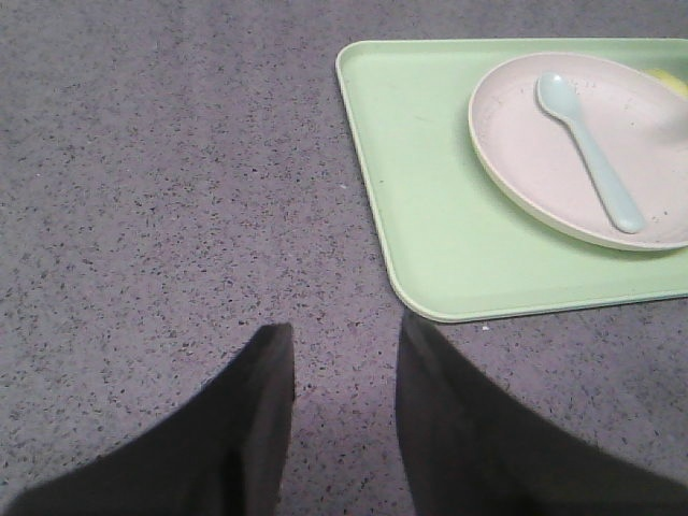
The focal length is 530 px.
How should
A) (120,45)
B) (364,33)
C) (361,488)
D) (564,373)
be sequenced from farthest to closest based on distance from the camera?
(364,33), (120,45), (564,373), (361,488)

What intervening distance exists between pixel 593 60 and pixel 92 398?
0.443 m

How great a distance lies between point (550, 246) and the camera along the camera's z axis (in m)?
0.356

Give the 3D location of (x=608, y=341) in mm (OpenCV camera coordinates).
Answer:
(160, 65, 321)

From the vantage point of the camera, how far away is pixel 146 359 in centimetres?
28.2

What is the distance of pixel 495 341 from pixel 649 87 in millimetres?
274

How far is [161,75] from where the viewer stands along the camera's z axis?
41.7cm

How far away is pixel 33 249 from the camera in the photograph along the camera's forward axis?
1.030 ft

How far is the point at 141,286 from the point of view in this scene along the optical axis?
1.008ft

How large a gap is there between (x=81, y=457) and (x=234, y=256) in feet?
0.431

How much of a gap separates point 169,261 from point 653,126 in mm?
390

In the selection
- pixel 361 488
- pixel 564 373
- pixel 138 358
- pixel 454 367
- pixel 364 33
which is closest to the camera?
pixel 454 367

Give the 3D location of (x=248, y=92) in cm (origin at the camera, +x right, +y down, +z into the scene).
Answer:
(-7.6, -11.1, 41.7)

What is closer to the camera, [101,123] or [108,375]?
[108,375]

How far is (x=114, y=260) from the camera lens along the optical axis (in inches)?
12.42

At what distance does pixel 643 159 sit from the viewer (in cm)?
41.4

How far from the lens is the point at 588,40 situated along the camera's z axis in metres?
0.494

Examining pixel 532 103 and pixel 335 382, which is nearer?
pixel 335 382

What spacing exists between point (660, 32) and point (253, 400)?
2.010ft

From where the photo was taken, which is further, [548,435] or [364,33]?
[364,33]

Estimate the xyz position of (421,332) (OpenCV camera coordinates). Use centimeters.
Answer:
(1.6, 2.1, 11.0)

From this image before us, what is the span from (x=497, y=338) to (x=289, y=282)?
12.8cm

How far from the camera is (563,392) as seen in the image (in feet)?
0.979
